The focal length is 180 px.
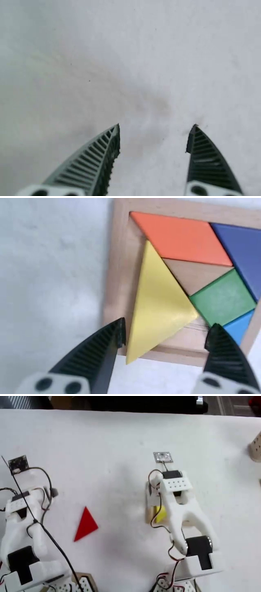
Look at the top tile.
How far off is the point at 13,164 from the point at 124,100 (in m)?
0.096

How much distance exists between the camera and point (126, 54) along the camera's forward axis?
0.136 metres

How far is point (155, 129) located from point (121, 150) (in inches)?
1.16

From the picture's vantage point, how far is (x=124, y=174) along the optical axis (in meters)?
0.137

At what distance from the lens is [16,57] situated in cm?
13.6

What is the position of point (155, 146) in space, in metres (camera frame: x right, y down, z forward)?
(0.019, 0.035, 0.136)

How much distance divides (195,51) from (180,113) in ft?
0.156

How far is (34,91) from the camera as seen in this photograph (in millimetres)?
136

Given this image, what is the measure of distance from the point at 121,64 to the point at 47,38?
0.058 metres

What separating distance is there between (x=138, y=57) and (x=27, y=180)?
123 mm

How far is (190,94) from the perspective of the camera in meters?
0.136

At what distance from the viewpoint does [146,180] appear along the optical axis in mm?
137

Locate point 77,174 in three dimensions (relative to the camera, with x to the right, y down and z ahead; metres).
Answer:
(-0.024, 0.034, 0.084)

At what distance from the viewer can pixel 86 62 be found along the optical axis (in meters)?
0.136

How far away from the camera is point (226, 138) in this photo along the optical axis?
136 mm

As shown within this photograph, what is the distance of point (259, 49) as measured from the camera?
0.137 m

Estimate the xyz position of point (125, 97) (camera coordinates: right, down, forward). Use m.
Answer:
(-0.004, -0.001, 0.136)

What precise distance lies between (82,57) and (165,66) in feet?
0.201
